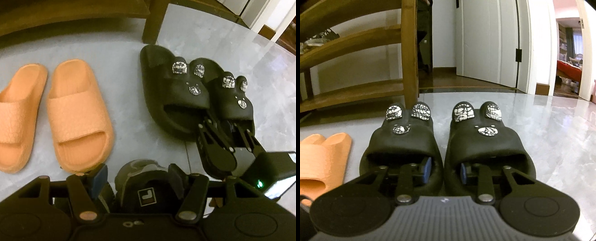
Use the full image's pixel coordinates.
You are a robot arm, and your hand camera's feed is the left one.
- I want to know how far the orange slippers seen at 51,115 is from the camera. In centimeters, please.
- 23.6 cm
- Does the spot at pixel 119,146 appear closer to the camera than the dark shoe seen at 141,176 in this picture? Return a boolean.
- false
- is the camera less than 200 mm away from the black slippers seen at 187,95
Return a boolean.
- false
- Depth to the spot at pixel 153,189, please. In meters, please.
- 0.239 m
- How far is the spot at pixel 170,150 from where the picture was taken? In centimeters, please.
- 32.4 cm
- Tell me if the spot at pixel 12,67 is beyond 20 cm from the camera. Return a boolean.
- true
